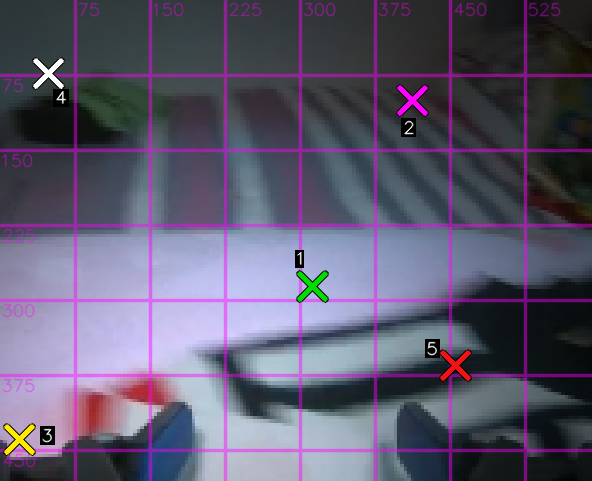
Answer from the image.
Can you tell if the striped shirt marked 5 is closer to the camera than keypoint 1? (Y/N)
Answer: Y
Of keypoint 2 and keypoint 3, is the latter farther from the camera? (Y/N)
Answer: N
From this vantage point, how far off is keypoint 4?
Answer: 4.5 ft
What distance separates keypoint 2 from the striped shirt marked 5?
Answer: 4.9 ft
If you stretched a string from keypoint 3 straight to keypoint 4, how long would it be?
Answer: 4.8 ft
